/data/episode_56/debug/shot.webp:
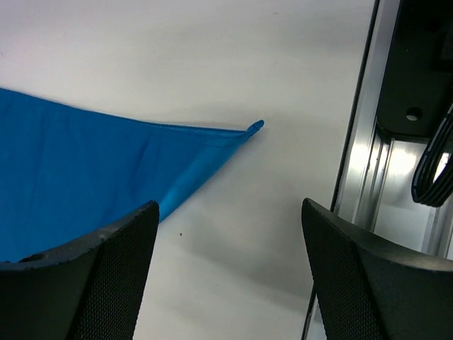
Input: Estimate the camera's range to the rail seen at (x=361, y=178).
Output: ~14.3 centimeters.
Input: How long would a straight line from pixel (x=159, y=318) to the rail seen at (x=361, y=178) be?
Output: ~16.5 centimeters.
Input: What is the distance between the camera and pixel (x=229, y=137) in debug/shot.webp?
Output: ~17.9 centimeters.
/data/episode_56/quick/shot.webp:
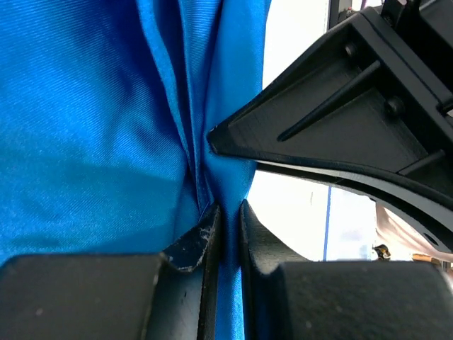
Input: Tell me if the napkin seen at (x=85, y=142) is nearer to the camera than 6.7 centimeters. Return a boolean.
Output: False
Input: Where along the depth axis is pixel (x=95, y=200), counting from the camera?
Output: ~12.2 centimeters.
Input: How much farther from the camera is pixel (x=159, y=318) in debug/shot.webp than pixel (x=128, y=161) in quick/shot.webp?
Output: 6.7 centimeters.
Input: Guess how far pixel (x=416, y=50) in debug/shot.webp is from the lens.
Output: ~12.7 centimeters.
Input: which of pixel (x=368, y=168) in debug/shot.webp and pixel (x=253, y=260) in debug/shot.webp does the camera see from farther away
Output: Pixel (x=253, y=260) in debug/shot.webp.
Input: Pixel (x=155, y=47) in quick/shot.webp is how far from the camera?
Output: ~12.5 centimeters.
